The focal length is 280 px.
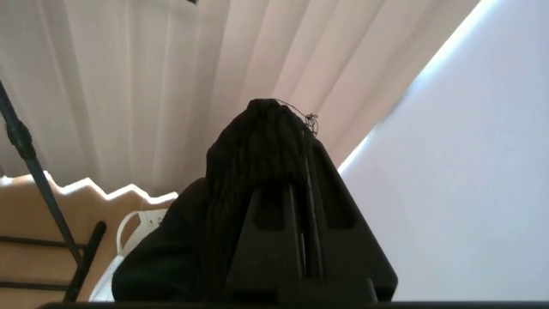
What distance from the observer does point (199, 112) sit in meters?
1.009

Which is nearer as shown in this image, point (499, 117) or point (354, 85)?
point (499, 117)

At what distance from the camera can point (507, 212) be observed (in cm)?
61.1

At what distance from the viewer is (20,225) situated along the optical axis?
1144 millimetres

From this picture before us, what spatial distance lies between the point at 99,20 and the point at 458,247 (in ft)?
3.751

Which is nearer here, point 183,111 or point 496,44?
point 496,44

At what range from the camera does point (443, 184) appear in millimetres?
770

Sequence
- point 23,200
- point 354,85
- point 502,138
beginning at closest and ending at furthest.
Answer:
1. point 502,138
2. point 354,85
3. point 23,200

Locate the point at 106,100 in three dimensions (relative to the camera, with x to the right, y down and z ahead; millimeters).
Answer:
(-593, -198, 972)

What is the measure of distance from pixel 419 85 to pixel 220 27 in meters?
0.678

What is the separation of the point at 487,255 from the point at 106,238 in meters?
1.383

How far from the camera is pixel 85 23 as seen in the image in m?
0.760

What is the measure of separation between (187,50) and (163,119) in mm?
311

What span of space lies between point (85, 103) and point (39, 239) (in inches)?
25.11

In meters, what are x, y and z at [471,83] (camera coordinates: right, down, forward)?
(0.546, -0.202, 0.756)

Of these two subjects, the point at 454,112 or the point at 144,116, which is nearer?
the point at 454,112

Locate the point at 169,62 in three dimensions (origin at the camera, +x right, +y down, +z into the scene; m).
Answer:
(-0.321, -0.290, 0.845)

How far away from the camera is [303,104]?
0.989 metres

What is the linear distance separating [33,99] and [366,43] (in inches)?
44.30

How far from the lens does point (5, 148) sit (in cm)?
109.2

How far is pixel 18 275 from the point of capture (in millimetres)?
1047

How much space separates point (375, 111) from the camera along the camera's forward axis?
104.1 cm

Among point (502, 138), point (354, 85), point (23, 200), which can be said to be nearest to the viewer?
point (502, 138)
